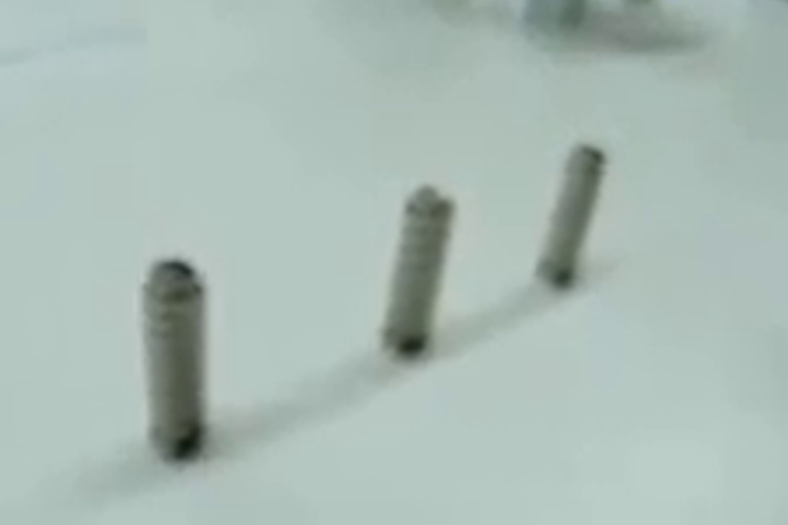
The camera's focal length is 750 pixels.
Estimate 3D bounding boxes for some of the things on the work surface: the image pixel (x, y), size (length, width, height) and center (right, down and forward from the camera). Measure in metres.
- gray metal cylinder: [173, 292], [0.015, 0.008, 0.057], [-0.055, 0.029, 0.181] m

